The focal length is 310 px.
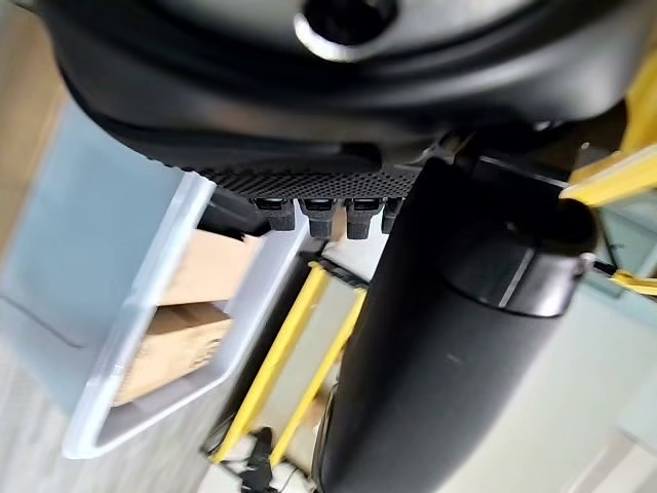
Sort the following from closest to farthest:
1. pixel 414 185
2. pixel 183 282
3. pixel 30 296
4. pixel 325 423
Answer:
pixel 414 185, pixel 325 423, pixel 30 296, pixel 183 282

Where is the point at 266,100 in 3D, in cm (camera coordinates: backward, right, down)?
(-4.5, -1.1, -2.3)

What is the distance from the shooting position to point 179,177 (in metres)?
0.387

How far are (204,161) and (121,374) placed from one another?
0.476 metres

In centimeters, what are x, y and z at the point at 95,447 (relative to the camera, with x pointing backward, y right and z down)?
(-45.9, -35.6, 27.2)

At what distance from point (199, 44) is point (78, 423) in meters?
0.566

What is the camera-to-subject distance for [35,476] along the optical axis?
930mm

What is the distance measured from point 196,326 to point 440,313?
0.646 meters

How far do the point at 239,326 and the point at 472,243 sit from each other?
2.565 ft

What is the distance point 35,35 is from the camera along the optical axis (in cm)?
46.7

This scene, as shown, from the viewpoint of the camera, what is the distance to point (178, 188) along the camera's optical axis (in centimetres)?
38.7

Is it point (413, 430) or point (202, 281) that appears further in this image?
point (202, 281)

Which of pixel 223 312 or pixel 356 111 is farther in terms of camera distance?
pixel 223 312

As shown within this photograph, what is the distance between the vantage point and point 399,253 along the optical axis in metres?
0.060

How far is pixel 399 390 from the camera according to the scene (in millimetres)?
66

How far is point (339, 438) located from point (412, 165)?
0.071m

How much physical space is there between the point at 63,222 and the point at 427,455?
56.9 cm

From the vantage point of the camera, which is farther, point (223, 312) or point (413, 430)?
point (223, 312)

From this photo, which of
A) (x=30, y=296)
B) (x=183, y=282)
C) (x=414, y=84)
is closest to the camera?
(x=414, y=84)

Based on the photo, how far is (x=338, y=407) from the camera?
8.3 centimetres

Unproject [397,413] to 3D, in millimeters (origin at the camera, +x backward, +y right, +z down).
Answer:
(-69, 13, 34)

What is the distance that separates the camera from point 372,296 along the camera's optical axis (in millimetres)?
68

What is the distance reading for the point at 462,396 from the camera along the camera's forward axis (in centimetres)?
6.3
